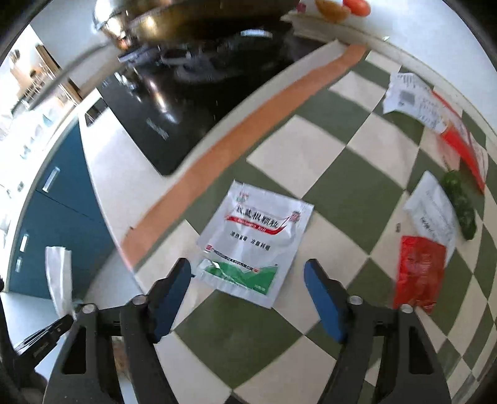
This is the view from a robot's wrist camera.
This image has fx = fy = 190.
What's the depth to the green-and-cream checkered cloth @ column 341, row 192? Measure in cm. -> around 14 centimetres
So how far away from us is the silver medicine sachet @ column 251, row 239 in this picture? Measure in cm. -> around 14 centimetres
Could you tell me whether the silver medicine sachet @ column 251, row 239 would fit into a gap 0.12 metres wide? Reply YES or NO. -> YES
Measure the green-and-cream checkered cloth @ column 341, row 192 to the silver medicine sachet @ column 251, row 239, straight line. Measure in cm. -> around 8 centimetres
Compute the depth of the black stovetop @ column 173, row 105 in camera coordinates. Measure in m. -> around 0.23 metres
